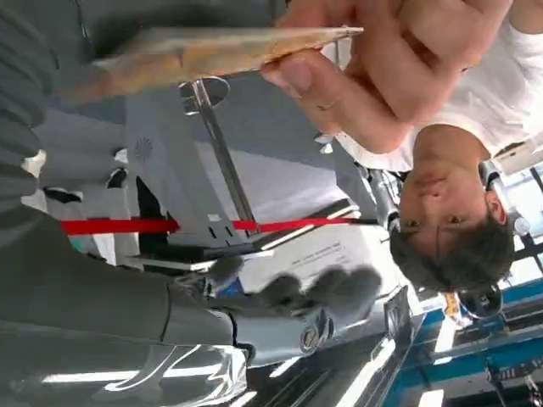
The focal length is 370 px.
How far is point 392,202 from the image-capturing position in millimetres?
1793

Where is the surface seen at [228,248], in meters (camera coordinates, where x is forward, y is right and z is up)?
(1.340, -0.154, -0.162)

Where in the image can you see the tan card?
[215,51]

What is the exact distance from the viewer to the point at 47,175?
2347 mm

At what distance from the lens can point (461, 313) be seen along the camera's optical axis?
1.767 m

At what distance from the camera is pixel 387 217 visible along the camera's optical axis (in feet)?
5.857

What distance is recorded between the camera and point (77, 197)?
109.44 inches

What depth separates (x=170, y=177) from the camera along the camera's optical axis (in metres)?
1.365

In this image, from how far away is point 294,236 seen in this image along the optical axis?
771.5 cm

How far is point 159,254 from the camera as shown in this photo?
49.88 inches

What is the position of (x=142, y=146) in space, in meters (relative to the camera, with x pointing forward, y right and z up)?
(1.438, -0.498, 0.222)
